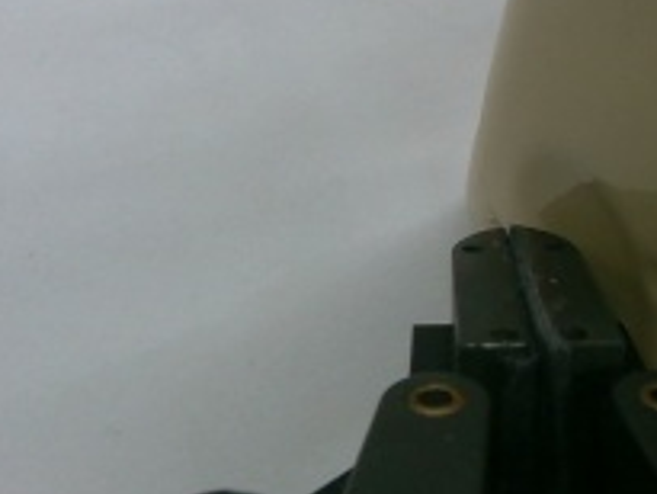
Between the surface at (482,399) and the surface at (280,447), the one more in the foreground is the surface at (482,399).
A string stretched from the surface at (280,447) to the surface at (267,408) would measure 7 mm.
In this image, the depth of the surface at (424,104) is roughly 165 mm.
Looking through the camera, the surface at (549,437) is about 76 mm away.
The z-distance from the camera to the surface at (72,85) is 169 mm.
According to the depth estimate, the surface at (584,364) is 74 mm from the camera.
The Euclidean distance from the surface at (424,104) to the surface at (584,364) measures 103 mm.
